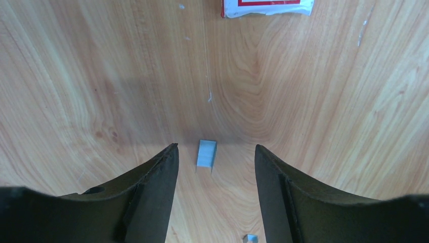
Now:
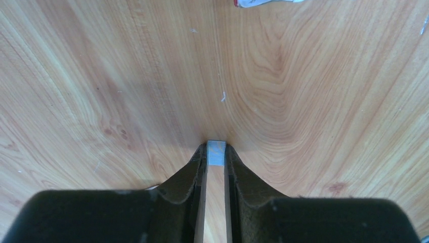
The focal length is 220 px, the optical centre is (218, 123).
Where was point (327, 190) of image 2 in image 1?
hidden
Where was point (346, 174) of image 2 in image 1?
[317, 172]
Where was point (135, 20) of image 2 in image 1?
[138, 28]
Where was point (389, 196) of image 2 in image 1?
[355, 192]
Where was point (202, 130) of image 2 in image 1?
[190, 130]
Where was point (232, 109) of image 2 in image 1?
[217, 109]
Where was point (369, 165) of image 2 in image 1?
[335, 162]
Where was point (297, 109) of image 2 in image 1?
[272, 108]
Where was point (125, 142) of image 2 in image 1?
[114, 145]
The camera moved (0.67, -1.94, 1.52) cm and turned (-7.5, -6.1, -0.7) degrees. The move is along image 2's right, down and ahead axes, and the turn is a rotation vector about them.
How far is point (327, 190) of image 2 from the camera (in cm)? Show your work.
Match in image 1: hidden, so can't triangulate
Estimated depth ~ 17.9 cm
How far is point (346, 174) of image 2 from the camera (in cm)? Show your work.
Match in image 1: (317, 172)
Lens distortion: small
Corrected for the turn = (317, 172) rotated by (7.5, 6.1, 0.7) degrees = (344, 146)
Parallax in y = 146 - 174 = -28 px
Pixels from centre = 146 - 123 = 23 px
Depth = (focal length * move down - pixels from centre * move ahead) / parallax = (220 * (-1.94) - 23 * 1.52) / (-28) = (-426.8 - 34.96) / (-28) = -461.76 / (-28) = 16.5 cm
